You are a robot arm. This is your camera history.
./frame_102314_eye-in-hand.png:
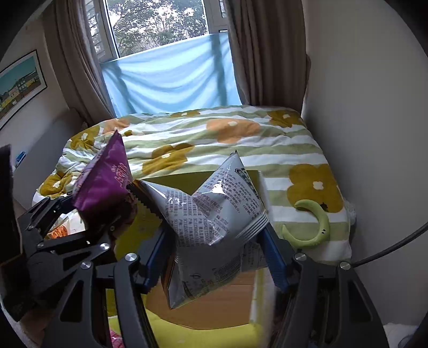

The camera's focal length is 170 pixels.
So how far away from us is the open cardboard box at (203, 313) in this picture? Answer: The camera is 24.1 centimetres from the open cardboard box at (203, 313).
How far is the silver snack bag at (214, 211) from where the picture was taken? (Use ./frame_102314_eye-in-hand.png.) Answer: I'd estimate 10.2 centimetres.
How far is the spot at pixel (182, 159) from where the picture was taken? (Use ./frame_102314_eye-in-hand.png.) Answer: Looks like 81.1 centimetres.
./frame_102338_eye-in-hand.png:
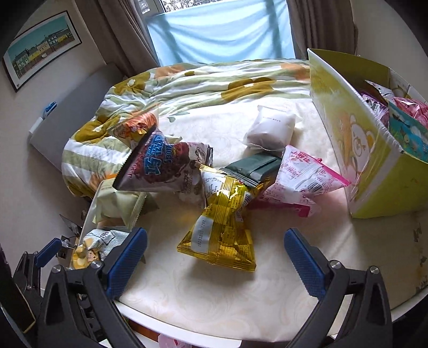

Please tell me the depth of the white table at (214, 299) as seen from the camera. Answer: About 15.2 centimetres.
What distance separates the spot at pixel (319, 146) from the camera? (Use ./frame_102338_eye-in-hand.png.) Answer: Roughly 22.6 centimetres from the viewpoint.
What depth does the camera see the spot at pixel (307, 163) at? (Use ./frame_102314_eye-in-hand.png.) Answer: Approximately 67.2 centimetres.
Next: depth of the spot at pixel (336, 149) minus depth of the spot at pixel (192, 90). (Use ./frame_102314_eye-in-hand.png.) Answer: -55.6 centimetres, approximately.
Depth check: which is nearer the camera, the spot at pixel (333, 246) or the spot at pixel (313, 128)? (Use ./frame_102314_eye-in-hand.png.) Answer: It's the spot at pixel (333, 246).
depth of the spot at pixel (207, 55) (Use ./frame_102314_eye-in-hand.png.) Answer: The camera is 103.6 centimetres from the spot at pixel (207, 55).
